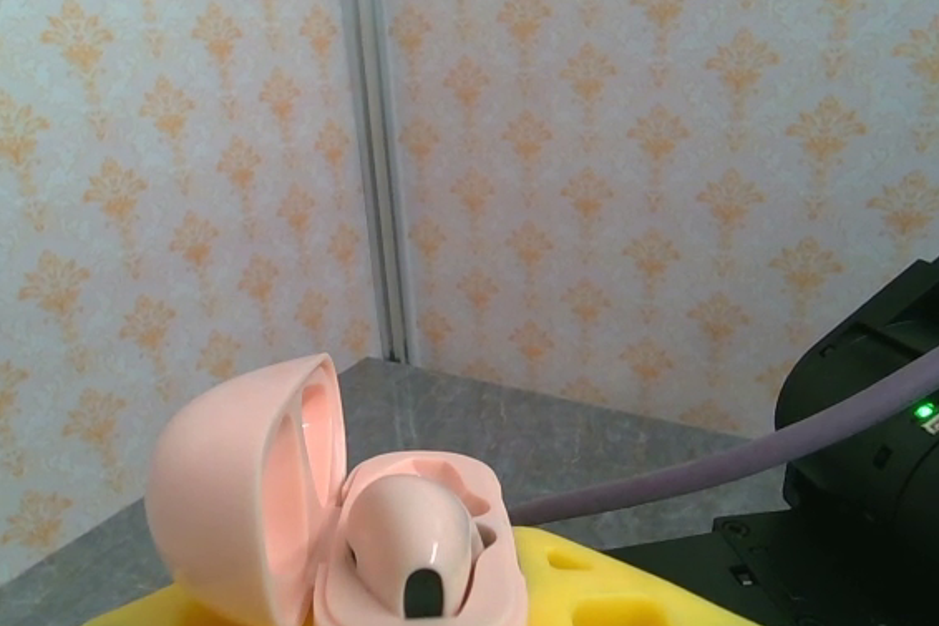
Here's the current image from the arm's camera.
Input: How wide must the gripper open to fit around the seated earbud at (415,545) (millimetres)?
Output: 13 millimetres
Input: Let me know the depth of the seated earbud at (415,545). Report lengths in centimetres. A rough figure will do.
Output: 6 centimetres
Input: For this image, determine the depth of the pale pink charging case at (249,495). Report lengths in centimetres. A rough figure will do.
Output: 5 centimetres
